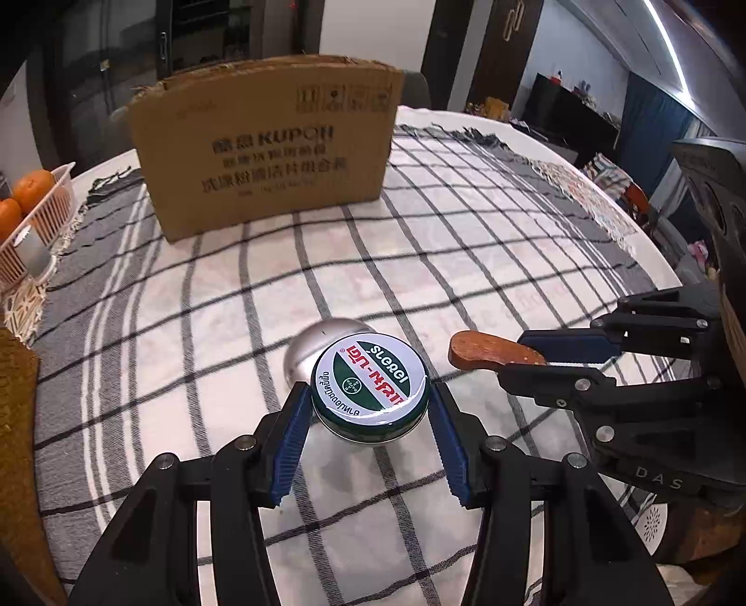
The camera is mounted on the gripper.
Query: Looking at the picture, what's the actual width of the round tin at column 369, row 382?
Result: Approximately 1.8 inches.
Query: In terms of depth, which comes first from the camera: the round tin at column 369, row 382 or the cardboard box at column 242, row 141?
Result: The round tin is nearer.
